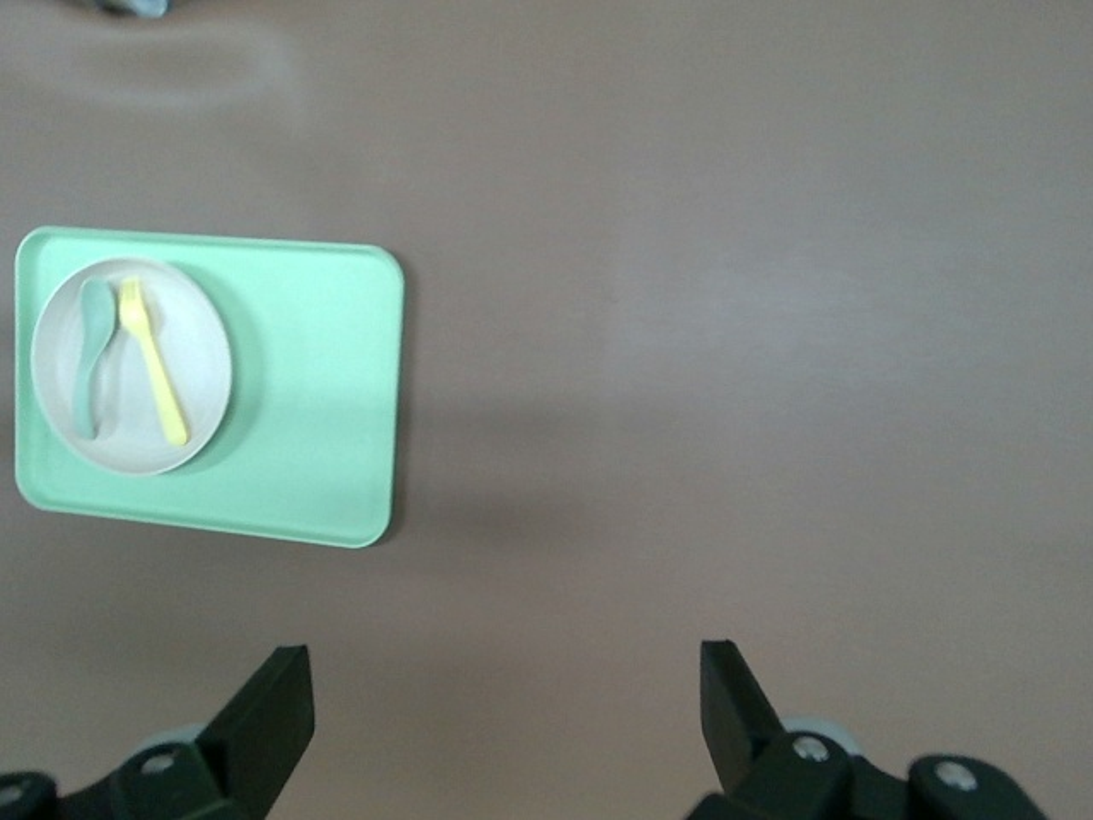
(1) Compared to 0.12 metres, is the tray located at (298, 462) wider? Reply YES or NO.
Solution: YES.
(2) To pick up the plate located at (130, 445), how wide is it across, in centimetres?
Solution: 18.2
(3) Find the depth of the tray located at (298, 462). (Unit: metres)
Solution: 0.595
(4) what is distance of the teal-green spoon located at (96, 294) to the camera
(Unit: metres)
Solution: 0.588
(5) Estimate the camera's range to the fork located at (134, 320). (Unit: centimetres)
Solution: 59.1
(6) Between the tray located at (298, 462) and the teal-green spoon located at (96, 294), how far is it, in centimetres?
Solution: 23.5
